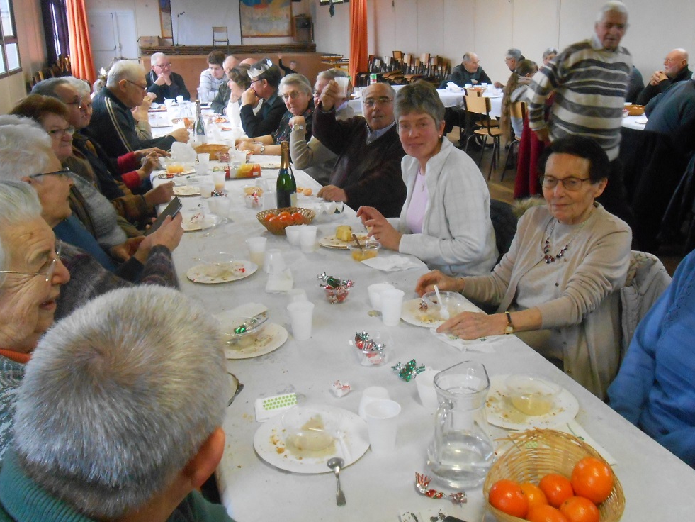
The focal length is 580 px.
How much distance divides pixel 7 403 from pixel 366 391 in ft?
2.25

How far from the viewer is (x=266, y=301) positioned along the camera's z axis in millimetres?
1899

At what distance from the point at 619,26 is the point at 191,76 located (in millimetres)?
12367

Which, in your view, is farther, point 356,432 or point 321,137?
point 321,137

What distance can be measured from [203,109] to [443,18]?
567 centimetres

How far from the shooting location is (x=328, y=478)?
1087 millimetres

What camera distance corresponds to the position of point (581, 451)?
1.02 meters

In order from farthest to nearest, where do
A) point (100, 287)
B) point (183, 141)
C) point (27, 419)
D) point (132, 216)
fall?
point (183, 141) → point (132, 216) → point (100, 287) → point (27, 419)

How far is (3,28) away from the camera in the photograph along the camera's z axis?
801cm

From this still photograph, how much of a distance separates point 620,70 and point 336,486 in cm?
334

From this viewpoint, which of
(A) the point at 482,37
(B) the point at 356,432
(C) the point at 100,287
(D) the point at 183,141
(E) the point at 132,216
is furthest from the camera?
(A) the point at 482,37

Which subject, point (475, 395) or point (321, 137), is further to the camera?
point (321, 137)

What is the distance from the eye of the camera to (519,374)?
55.1 inches

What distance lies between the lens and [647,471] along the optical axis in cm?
106

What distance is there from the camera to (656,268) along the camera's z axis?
1.86 m

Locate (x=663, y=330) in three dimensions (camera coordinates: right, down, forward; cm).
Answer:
(90, 20, 161)

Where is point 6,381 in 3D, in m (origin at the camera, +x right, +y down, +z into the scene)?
(-0.62, 0.22, 1.08)

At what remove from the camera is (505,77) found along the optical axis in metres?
9.27

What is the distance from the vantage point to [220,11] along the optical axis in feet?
52.6

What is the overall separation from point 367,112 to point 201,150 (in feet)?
5.95

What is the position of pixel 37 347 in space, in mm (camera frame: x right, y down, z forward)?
(-395, 111, 751)

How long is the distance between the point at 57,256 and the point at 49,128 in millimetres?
1618
